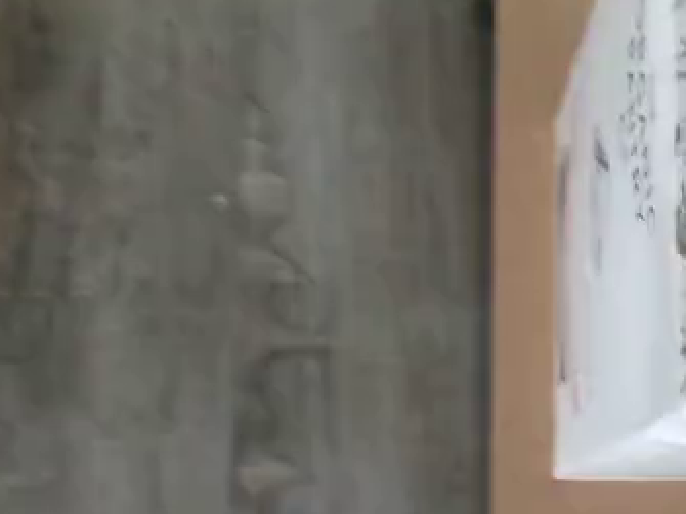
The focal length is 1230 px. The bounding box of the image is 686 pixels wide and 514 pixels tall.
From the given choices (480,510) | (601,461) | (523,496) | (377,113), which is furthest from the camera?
(377,113)

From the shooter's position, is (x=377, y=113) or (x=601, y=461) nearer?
(x=601, y=461)

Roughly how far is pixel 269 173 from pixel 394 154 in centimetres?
4.9

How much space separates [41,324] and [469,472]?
6.78 inches

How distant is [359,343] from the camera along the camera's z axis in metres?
0.47

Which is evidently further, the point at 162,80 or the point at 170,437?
the point at 162,80

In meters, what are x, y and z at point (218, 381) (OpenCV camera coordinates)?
(-0.048, 0.047, 0.467)

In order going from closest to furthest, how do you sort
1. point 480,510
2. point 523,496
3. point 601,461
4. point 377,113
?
point 601,461
point 523,496
point 480,510
point 377,113

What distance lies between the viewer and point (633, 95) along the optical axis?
250mm

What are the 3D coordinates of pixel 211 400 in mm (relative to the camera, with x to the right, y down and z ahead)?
(-50, 54, 465)

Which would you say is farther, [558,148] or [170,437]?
[170,437]

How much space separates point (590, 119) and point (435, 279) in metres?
0.17

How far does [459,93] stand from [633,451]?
0.24 m

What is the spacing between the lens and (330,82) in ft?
1.62

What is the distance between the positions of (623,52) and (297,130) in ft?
0.78

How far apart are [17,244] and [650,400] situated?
0.31 metres

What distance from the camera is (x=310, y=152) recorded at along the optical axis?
487 mm

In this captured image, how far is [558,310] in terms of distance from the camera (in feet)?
1.23

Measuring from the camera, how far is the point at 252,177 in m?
0.48

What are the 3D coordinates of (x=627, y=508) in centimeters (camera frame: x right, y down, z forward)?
(8.9, 7.9, 38.2)

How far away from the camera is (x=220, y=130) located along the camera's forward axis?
49.0cm

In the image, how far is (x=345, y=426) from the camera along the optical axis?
18.18 inches

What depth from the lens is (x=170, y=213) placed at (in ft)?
1.58
